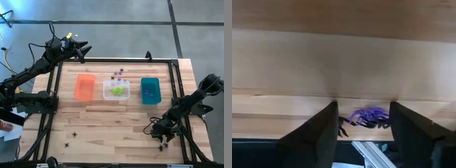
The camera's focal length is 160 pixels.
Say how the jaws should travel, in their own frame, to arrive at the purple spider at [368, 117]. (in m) right: 0.003; down: 0.013; forward: 0.008
